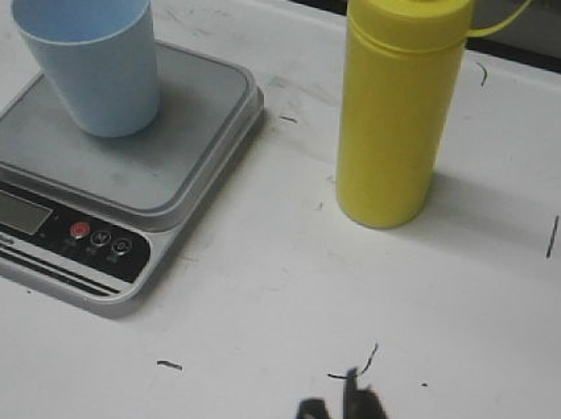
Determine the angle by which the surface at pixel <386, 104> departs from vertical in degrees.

2°.

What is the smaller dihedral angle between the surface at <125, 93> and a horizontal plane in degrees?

81°.

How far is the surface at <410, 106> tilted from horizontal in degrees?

88°.

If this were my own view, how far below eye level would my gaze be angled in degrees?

52°.

